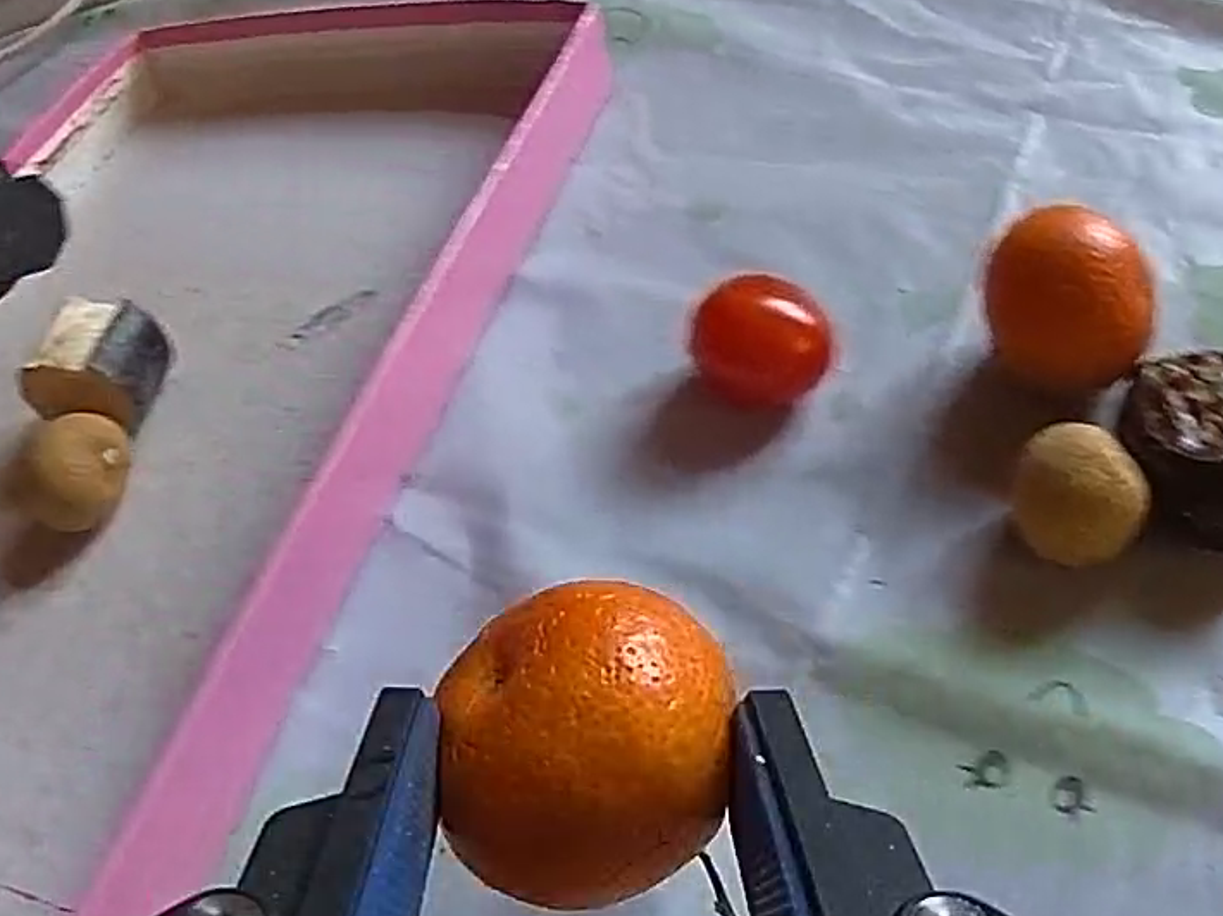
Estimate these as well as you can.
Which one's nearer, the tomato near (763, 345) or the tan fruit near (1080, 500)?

the tan fruit

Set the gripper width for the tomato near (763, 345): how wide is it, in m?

0.028 m

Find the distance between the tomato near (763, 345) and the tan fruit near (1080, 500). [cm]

7.0 cm

